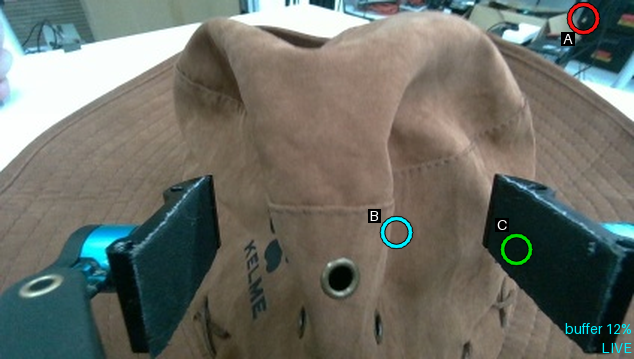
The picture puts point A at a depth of 2070 mm.
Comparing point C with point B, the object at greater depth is point B.
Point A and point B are 2792 mm apart.
